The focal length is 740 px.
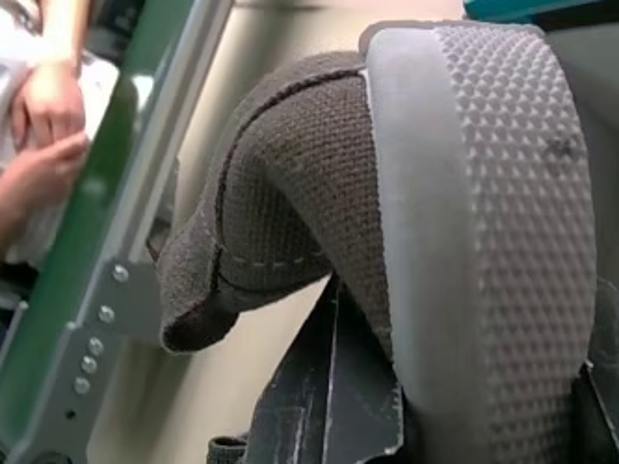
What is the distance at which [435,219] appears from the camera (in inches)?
2.44

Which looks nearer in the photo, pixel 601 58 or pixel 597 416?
pixel 597 416

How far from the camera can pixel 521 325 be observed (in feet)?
0.203

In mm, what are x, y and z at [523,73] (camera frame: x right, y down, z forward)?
(20, -15, 68)

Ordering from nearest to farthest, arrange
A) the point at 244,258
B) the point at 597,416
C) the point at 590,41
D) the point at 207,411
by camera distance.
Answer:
the point at 597,416 < the point at 244,258 < the point at 590,41 < the point at 207,411

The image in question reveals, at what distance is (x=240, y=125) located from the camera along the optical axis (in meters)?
0.085

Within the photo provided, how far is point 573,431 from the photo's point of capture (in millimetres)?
64

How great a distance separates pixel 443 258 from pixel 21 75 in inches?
46.35

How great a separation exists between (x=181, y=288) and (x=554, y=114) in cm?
5.7

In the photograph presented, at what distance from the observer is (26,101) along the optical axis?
113.0cm

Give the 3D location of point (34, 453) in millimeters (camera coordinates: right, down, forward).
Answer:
(-135, 111, 384)

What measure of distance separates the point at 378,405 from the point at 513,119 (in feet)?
0.093

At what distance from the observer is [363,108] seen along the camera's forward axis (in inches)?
2.94

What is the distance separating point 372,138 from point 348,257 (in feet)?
0.040

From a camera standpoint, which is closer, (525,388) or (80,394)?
(525,388)

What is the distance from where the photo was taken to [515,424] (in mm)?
62

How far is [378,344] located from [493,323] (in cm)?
1.4

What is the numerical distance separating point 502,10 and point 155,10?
0.356 m

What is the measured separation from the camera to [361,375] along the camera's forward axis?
67 mm

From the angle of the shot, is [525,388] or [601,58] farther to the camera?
[601,58]

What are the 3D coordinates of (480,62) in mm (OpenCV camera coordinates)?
(16, -16, 69)

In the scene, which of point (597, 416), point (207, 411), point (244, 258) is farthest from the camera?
point (207, 411)

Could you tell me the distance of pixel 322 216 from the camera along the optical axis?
2.99 inches
